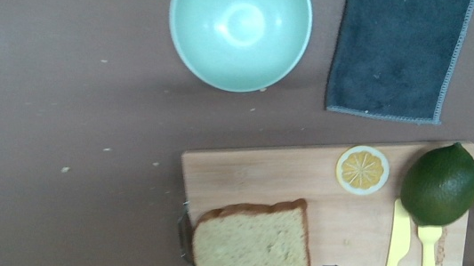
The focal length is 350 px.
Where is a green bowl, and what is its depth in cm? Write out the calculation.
Location: (240, 13)
Edges: (170, 16), (311, 16)
Apparent span = 311 − 170 = 141 px
True span ≈ 13.4 cm
Distance = focal length × true span / apparent span = 350 × 13.4 / 141 = 33.3 cm
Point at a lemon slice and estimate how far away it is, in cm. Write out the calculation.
Location: (363, 169)
Edges: (344, 188), (380, 152)
Apparent span = √((380 − 344)² + (188 − 152)²) = 51 px
True span ≈ 5.7 cm
Distance = focal length × true span / apparent span = 350 × 5.7 / 51 = 39.1 cm
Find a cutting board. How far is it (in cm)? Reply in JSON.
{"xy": [349, 224], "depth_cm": 41.2}
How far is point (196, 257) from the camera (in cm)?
42.8
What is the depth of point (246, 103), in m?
0.399
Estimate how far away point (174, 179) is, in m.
0.436
